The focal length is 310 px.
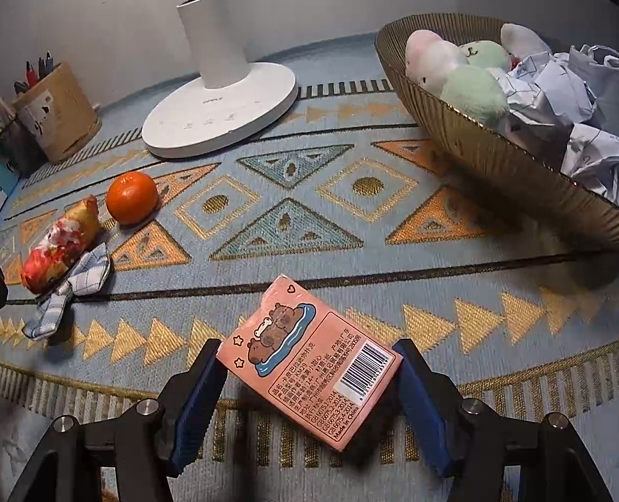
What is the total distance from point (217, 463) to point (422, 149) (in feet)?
0.742

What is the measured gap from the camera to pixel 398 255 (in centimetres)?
15.8

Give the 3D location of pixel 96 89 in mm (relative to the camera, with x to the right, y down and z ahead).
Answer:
(-300, -235, 318)

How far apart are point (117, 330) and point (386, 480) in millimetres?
166

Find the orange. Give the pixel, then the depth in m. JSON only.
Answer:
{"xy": [133, 198], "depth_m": 0.186}

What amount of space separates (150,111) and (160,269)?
25.3 cm

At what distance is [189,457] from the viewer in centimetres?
6.6

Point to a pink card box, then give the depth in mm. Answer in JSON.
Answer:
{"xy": [311, 376], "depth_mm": 96}

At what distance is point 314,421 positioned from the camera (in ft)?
0.294

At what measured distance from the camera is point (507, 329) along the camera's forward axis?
125 millimetres

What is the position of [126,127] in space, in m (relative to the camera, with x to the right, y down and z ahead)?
(-0.222, -0.154, 0.308)

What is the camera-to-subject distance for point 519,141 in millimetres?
129

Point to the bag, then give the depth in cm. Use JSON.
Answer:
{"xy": [57, 245], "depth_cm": 16.3}

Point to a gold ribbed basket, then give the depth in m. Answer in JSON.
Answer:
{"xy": [505, 160], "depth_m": 0.102}

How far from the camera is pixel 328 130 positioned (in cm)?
22.8

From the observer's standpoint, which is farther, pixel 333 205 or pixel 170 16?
pixel 170 16

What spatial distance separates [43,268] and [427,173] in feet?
0.879

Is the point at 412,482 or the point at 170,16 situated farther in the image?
the point at 170,16

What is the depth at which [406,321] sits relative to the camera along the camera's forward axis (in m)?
0.138

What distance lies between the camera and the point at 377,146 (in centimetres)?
21.0
